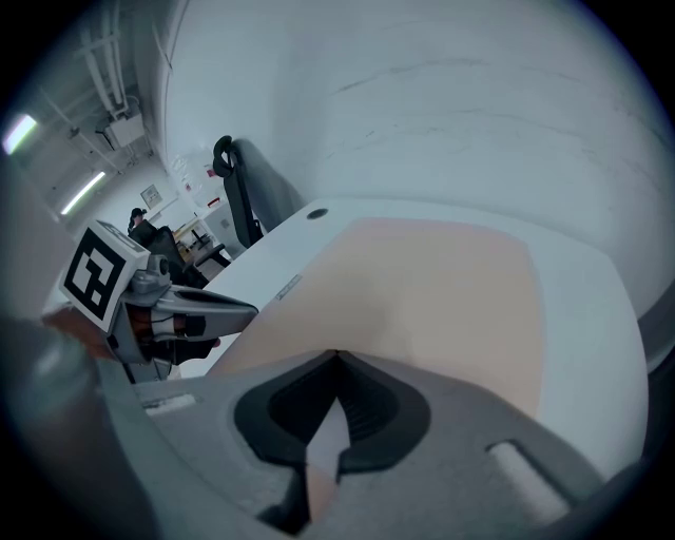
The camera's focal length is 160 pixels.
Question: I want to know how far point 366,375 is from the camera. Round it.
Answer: 0.07 m

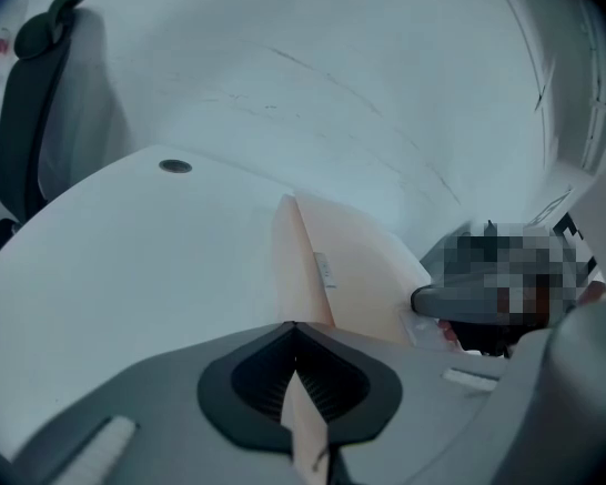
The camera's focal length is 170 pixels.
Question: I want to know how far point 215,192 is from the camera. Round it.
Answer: 0.28 m

